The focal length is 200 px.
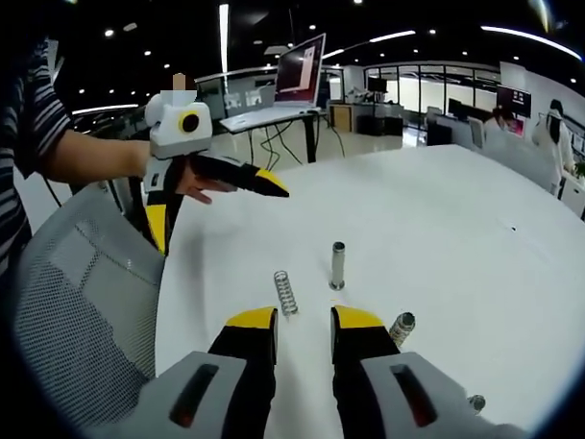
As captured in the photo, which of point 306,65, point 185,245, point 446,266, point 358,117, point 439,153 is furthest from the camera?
point 358,117

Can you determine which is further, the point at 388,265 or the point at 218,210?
the point at 218,210

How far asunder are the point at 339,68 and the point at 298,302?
6416mm

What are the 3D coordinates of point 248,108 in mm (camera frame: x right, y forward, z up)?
(-1208, 4852, 3021)

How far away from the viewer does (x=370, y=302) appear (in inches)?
7.25

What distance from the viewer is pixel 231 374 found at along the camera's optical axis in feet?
0.164

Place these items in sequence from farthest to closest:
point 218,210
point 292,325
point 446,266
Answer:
point 218,210
point 446,266
point 292,325

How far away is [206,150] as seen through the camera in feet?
0.773

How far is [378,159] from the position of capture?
0.553m

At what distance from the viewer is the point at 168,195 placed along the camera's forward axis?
0.572ft

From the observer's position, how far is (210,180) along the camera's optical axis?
0.877ft

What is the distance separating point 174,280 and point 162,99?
0.233 metres

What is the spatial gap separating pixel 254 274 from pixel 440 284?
0.735 ft

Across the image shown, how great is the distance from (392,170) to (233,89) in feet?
18.659

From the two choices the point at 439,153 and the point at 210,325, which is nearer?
the point at 210,325

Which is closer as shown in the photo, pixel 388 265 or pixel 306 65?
pixel 388 265

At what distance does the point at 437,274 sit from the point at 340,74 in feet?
20.560

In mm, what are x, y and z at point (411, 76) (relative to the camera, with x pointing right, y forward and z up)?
(3313, 3920, 4042)

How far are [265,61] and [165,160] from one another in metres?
6.153

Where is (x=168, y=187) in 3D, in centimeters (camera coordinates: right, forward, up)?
(-12.9, 18.2, 3.3)

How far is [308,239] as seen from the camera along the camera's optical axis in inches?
11.14

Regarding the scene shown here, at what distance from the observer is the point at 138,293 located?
201mm

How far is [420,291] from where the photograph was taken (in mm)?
181
